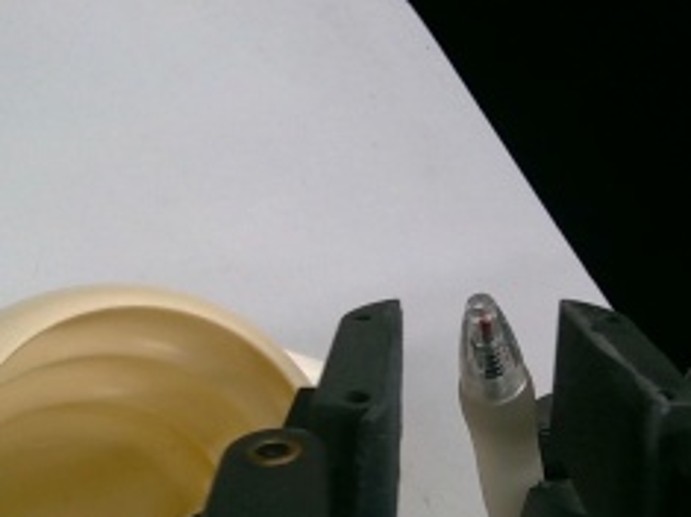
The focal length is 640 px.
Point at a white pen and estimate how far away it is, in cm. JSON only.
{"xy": [498, 386], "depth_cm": 9.6}
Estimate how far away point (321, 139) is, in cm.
39.5
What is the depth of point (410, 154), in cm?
44.8
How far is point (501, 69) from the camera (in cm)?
93.0
